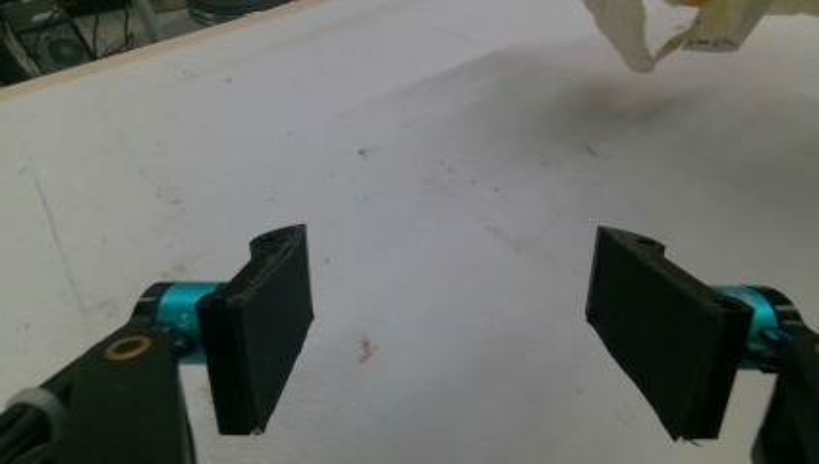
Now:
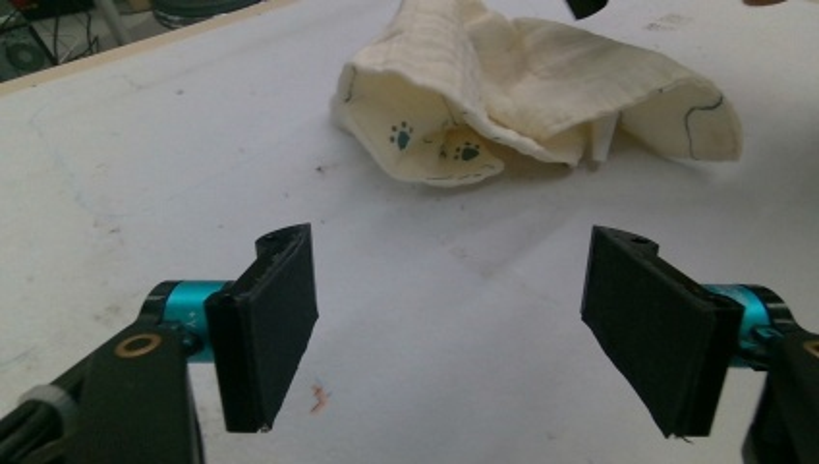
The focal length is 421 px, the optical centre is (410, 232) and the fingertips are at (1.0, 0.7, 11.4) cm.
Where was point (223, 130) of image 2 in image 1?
[270, 115]
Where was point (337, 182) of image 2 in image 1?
[377, 164]
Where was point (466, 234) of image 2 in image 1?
[499, 213]
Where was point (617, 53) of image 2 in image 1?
[646, 50]
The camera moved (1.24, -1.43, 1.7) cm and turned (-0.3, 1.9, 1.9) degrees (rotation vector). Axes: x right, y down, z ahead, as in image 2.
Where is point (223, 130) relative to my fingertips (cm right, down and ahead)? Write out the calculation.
Same point in image 1: (270, 115)
Lens distortion: small
With the camera's turn undone = (270, 115) rotated by (0.3, -1.9, -1.9) degrees = (250, 116)
Disparity in x = 250 - 223 = 27 px
Pixels from centre = 250 - 410 = -160 px
Depth = (focal length · move right - pixels from centre · move ahead) / disparity = (421 · 1.24 - (-160) · 1.7) / 27 = (522.04 - (-272)) / 27 = 794.04 / 27 = 29.4 cm
Right of the camera ≈ -13.2 cm
Down from the camera ≈ -7.2 cm
Offset = (right, down, depth) - fingertips = (-13.2, -7.2, 29.4) - (1.0, 0.7, 11.4) = (-14.2, -7.9, 18.0) cm
Would the fingertips close on that exact spot? no
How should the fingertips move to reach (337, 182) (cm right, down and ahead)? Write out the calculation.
Same point in image 1: (377, 164)
Lens distortion: small
With the camera's turn undone = (377, 164) rotated by (0.3, -1.9, -1.9) degrees = (361, 163)
Disparity in x = 361 - 337 = 24 px
Pixels from centre = 361 - 410 = -49 px
Depth = (focal length · move right - pixels from centre · move ahead) / disparity = (421 · 1.24 - (-49) · 1.7) / 24 = (522.04 - (-83.3)) / 24 = 605.34 / 24 = 25.2 cm
Right of the camera = (x - centre x) · depth / focal length = (337 - 410) · 25.2 / 421 = -4.4 cm
Down from the camera = (y - centre y) · depth / focal length = (182 - 232) · 25.2 / 421 = -3.0 cm
Offset = (right, down, depth) - fingertips = (-4.4, -3.0, 25.2) - (1.0, 0.7, 11.4) = (-5.4, -3.7, 13.8) cm
Would the fingertips close on that exact spot? no
